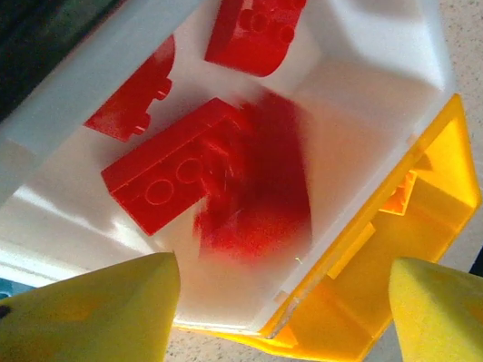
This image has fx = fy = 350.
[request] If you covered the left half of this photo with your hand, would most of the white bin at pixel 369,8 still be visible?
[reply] yes
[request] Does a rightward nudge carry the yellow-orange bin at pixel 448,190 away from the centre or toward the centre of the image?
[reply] away from the centre
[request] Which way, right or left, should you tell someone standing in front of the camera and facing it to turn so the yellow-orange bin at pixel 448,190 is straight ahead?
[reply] left
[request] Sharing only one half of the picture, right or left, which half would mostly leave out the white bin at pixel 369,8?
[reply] left
